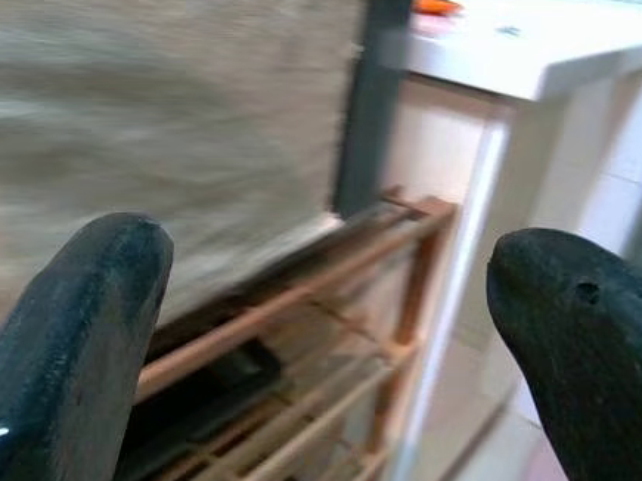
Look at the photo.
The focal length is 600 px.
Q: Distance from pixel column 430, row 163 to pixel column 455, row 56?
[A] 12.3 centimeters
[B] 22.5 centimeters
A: [A] 12.3 centimeters
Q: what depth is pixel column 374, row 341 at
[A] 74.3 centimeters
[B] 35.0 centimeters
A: [A] 74.3 centimeters
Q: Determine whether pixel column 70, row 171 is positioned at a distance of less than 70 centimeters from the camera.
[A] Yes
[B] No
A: [A] Yes
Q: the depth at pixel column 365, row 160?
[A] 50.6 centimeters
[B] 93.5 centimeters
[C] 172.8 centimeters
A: [A] 50.6 centimeters
